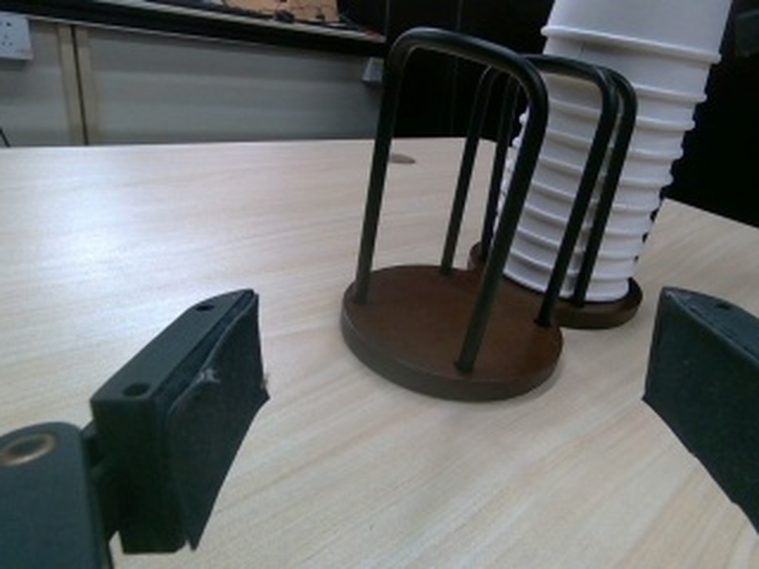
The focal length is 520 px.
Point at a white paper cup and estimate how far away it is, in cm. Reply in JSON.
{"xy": [679, 22], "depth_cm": 22.7}
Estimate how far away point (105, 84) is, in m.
1.29
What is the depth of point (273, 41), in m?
1.27
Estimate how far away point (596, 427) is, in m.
0.21
